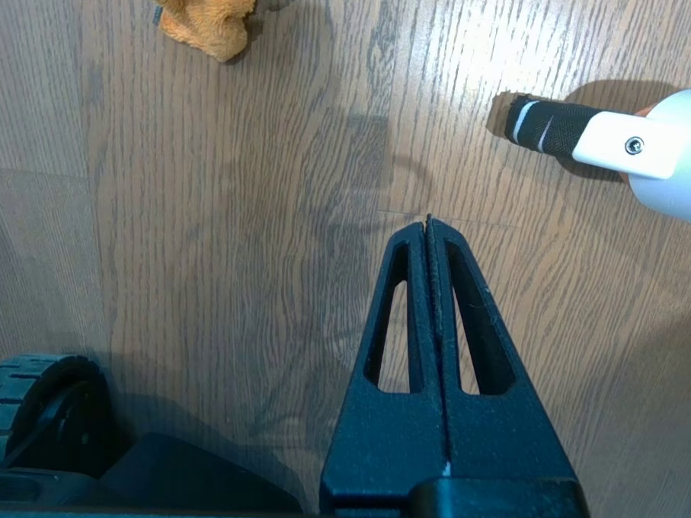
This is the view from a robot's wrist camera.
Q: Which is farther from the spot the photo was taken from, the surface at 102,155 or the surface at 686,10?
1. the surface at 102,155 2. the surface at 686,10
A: 1
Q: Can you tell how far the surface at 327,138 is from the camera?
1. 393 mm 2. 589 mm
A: 1
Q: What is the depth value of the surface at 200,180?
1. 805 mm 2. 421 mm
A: 2
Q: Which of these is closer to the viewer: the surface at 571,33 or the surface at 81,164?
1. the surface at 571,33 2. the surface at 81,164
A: 1
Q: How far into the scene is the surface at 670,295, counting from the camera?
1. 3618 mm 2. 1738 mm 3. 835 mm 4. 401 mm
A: 4
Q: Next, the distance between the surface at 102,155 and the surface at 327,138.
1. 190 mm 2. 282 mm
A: 1
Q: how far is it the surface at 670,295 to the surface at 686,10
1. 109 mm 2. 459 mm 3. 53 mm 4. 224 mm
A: 4
